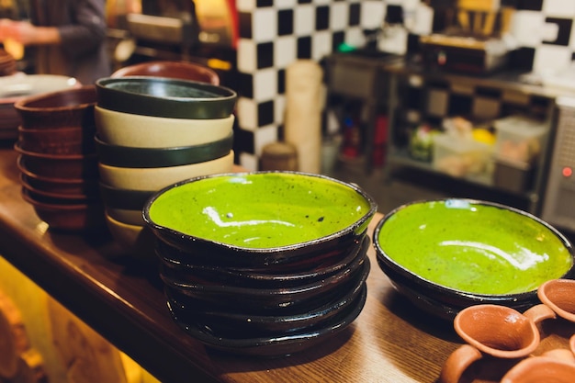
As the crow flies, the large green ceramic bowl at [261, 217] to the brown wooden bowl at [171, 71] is 37.8cm.
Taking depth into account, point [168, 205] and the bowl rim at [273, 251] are 16.6cm apart.
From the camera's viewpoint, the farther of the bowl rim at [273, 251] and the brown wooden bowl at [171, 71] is the brown wooden bowl.
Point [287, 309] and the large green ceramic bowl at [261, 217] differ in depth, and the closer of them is point [287, 309].
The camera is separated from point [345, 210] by 84.6cm.
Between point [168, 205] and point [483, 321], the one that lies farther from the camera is point [168, 205].
